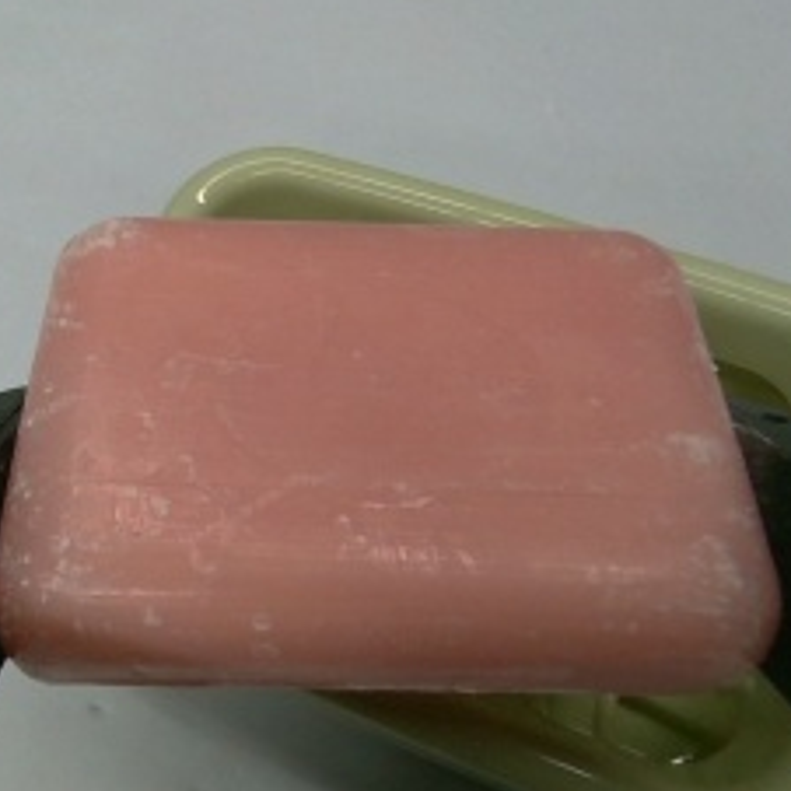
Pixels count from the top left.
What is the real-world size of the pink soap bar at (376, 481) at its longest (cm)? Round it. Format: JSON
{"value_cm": 7}
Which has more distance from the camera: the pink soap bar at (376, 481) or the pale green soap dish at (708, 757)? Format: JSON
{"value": "pale green soap dish"}
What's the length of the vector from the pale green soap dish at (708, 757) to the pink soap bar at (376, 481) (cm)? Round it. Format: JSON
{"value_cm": 8}
